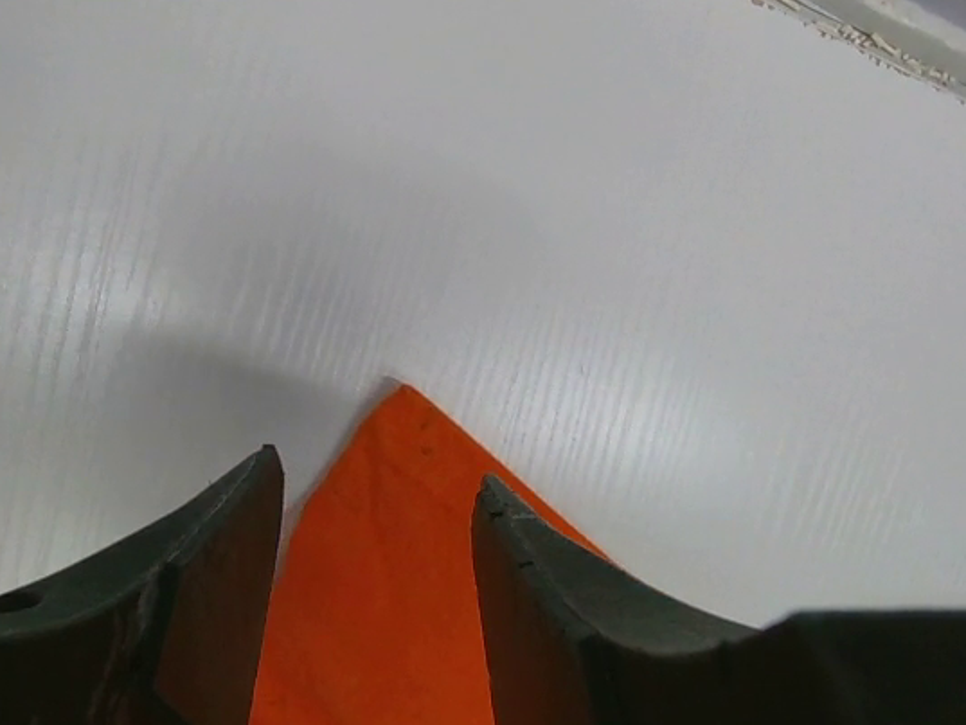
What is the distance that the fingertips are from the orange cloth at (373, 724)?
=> 0.094 m
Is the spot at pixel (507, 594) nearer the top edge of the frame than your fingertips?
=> no
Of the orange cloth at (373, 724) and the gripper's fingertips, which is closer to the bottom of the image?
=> the orange cloth at (373, 724)
